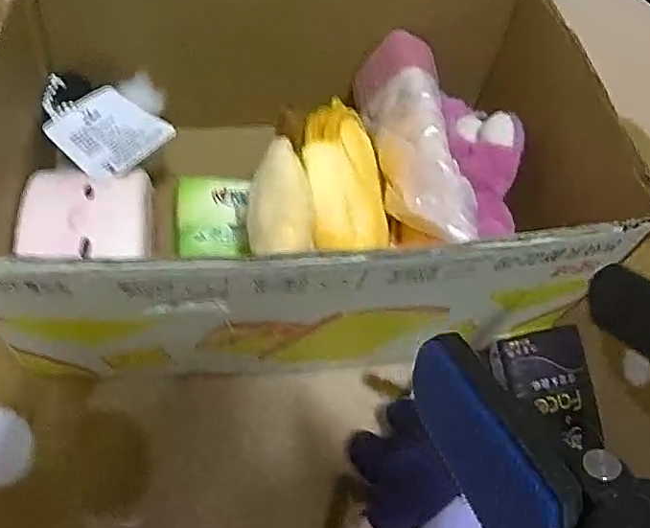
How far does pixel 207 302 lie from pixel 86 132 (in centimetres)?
11.3

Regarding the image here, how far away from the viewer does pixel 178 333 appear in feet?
0.66

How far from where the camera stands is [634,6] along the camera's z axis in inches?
19.73

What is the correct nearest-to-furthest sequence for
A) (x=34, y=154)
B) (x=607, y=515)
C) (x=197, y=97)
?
(x=607, y=515), (x=34, y=154), (x=197, y=97)

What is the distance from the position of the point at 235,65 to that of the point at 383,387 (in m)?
0.17

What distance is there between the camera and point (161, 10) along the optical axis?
238 millimetres

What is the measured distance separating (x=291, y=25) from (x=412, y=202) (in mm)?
105

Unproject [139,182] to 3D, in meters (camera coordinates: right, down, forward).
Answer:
(-0.074, -0.032, 0.228)

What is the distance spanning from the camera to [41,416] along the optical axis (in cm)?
22.3

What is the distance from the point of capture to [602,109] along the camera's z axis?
226 mm

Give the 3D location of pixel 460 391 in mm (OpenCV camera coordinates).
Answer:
(24, 22, 98)

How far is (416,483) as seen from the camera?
8.39 inches

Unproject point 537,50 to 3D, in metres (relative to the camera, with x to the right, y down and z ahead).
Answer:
(0.109, -0.097, 0.264)

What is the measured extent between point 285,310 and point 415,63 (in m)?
0.14

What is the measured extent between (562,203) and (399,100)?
0.300ft

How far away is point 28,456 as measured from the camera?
21.3cm

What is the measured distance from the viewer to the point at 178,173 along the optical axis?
29.5 centimetres

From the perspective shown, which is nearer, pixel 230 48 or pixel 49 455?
pixel 49 455

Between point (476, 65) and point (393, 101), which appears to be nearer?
point (393, 101)

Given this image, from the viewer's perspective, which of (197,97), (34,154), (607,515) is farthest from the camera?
(197,97)

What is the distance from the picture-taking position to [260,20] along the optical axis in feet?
0.84

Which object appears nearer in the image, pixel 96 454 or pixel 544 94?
pixel 96 454

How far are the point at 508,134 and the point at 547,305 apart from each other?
7.8 centimetres
